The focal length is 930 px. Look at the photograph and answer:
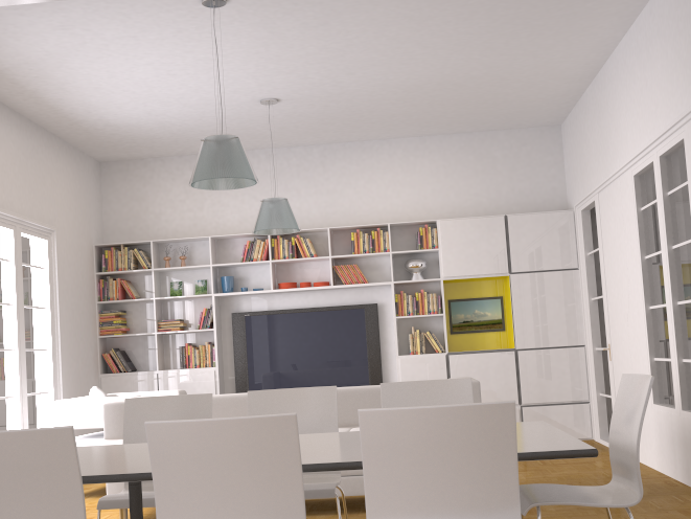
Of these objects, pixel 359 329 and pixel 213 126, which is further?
pixel 359 329

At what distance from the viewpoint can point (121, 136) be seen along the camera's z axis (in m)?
9.76

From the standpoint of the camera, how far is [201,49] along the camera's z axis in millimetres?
7219

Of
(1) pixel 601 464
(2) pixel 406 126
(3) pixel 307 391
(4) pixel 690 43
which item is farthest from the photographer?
(2) pixel 406 126

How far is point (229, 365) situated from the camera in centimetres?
1050

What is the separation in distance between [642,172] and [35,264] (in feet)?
18.3

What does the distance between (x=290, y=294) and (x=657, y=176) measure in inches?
188

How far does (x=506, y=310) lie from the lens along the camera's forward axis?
10369 mm

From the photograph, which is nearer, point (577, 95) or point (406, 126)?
point (577, 95)

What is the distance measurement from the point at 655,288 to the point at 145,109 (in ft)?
15.9

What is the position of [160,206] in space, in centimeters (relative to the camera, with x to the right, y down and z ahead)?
(-217, -62, 1082)

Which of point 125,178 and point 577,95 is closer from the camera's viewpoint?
point 577,95

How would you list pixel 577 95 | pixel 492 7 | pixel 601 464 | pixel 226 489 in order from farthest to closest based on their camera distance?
pixel 577 95 → pixel 601 464 → pixel 492 7 → pixel 226 489

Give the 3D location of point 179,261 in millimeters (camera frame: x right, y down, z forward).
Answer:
(-1917, 19, 10657)

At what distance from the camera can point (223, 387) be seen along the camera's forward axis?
410 inches

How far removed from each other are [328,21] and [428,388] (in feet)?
10.4

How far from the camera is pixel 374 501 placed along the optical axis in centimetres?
284

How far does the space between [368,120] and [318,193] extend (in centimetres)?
127

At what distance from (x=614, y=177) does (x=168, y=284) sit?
16.8ft

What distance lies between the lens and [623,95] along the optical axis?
25.4ft

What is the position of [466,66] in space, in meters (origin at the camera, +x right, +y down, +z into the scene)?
(1.05, -1.68, 8.13)

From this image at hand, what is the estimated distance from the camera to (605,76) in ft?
27.3

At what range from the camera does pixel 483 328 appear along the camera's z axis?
1036 cm
